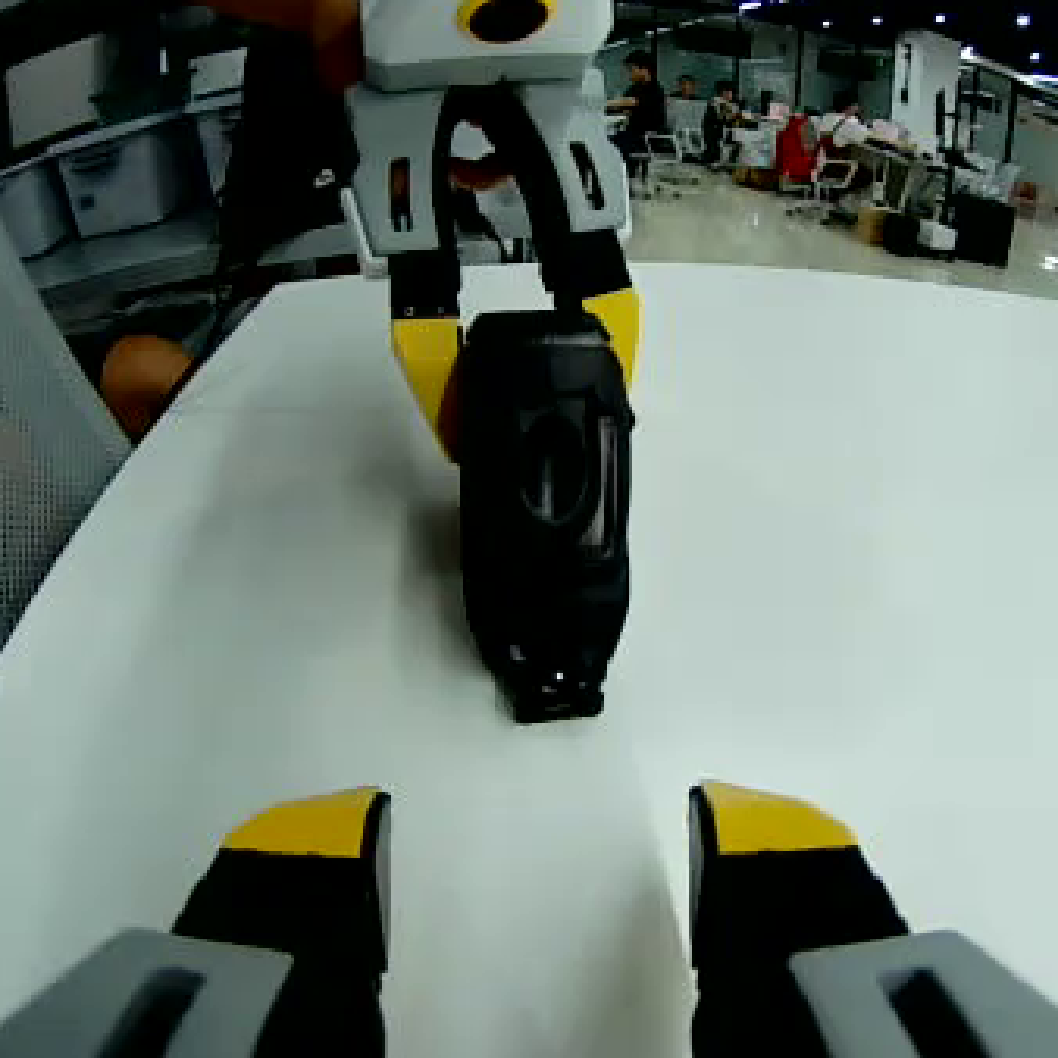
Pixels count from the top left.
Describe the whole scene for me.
A gripper with yellow-tipped fingers holds a long black object over a white table, while another pair of yellow-tipped fingers is open in the foreground. Behind the table is an office-like room with people sitting at desks and a red chair. Pale storage bins stand on the left.
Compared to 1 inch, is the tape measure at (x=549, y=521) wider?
Yes
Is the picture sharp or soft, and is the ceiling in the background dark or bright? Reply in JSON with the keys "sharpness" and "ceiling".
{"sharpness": "soft", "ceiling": "dark"}
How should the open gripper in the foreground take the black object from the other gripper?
Close gently around its free lower end, and let the other gripper release only once the hold is firm.
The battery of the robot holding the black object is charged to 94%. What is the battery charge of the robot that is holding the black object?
Its battery is charged to 94%.
